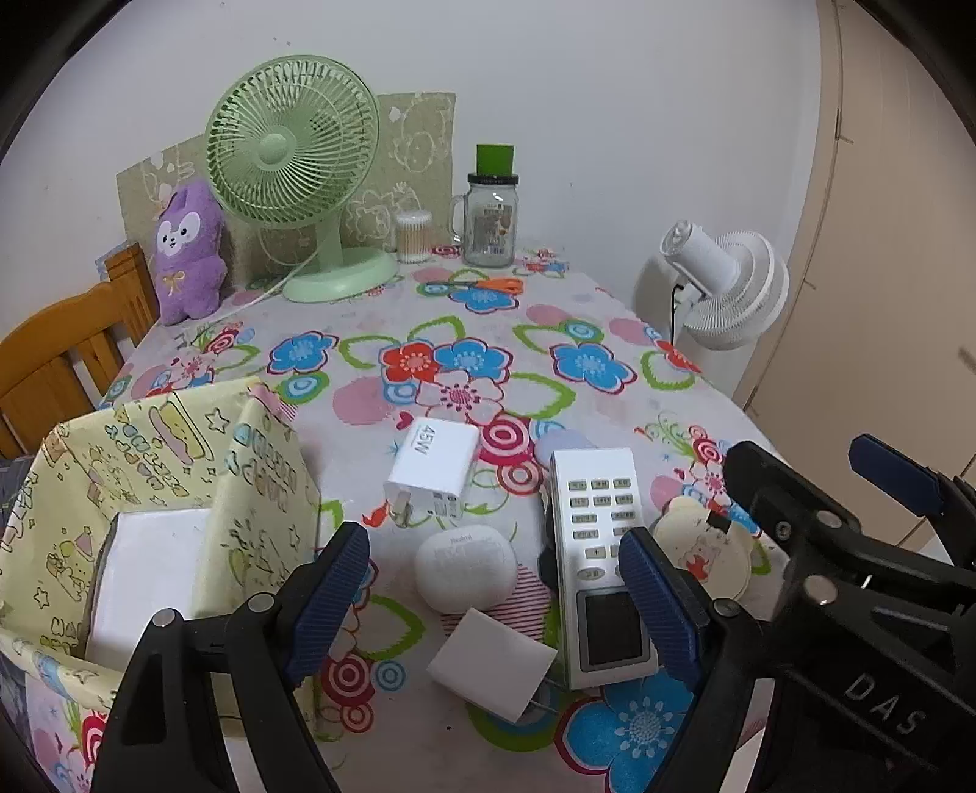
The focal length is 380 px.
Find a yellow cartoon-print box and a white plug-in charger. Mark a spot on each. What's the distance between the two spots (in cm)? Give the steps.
Yellow cartoon-print box: pixel (211, 447), depth: about 16.1 cm
White plug-in charger: pixel (428, 480), depth: about 20.6 cm
Gap in the image plane: about 11.7 cm
Depth gap = 20.6 - 16.1 = 4.5 cm
Distance = sqrt(gap in the image plane^2 + depth gap^2) = sqrt(11.7^2 + 4.5^2) = 12.5 cm
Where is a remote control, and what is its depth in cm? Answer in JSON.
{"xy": [608, 645], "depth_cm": 14.5}
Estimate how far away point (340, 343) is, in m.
0.356
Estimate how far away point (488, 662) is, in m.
0.138
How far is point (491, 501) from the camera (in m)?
0.229
